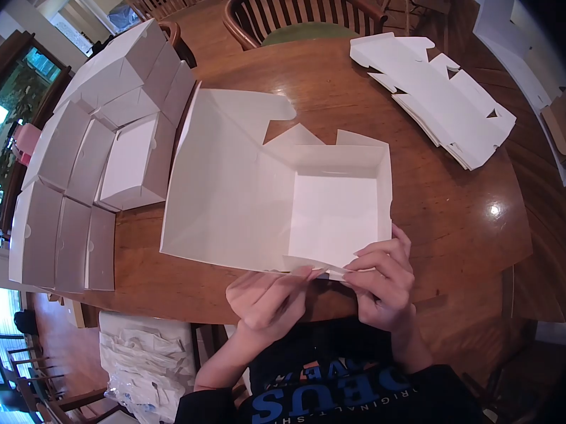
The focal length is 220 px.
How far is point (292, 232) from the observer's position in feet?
0.99

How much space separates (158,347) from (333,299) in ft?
1.87

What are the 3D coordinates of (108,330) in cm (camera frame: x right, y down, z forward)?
(-66.1, 45.8, 54.5)

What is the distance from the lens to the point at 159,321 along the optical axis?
555mm

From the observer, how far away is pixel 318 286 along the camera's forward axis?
0.27 m

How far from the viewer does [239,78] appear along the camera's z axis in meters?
0.41

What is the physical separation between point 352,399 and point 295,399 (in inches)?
2.99

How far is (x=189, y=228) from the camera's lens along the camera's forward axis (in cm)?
16.0

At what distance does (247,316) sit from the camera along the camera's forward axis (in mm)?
176

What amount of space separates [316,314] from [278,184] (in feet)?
0.60

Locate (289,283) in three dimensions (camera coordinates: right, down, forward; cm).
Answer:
(0.6, 6.1, 18.3)

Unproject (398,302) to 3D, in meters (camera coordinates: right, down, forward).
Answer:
(0.112, 0.084, 0.175)

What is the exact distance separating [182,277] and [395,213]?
1.099ft

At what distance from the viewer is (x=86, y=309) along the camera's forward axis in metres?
0.90

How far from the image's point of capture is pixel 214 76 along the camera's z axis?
42.9cm

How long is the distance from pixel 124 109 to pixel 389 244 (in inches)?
18.83

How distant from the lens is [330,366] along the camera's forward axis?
0.952 feet
